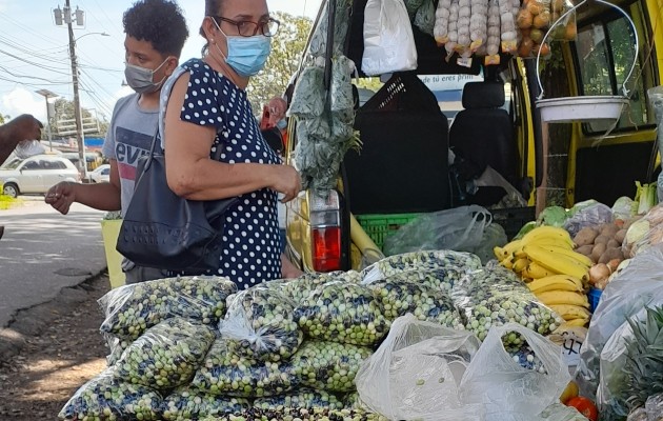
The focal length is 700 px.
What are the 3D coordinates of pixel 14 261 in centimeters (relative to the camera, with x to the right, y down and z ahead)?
(-485, 78, 1070)

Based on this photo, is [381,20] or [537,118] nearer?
[381,20]

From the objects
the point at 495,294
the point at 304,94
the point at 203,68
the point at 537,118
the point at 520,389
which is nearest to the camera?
the point at 520,389

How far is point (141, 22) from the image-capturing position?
334cm

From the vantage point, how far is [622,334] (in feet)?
7.16

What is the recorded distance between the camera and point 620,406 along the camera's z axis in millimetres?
2092

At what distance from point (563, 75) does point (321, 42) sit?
244 centimetres

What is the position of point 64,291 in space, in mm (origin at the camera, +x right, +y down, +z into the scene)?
(-3290, 993, 8633)

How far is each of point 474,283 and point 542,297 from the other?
119cm

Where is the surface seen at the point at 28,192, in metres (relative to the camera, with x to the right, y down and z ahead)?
(-13.99, -0.85, 32.38)

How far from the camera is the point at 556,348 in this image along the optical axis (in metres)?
1.90

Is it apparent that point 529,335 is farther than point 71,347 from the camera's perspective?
No

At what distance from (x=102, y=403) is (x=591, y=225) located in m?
3.17

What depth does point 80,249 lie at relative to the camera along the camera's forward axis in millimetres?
12391

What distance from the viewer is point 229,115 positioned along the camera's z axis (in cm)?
255

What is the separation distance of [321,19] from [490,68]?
220 cm

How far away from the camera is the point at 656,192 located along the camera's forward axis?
4.07 meters

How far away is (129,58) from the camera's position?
337 cm

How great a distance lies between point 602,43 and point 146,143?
360 cm

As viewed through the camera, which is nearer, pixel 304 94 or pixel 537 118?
pixel 304 94

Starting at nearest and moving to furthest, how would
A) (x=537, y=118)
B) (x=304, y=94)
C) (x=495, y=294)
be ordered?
1. (x=495, y=294)
2. (x=304, y=94)
3. (x=537, y=118)

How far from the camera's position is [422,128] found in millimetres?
5035

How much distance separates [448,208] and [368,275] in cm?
295
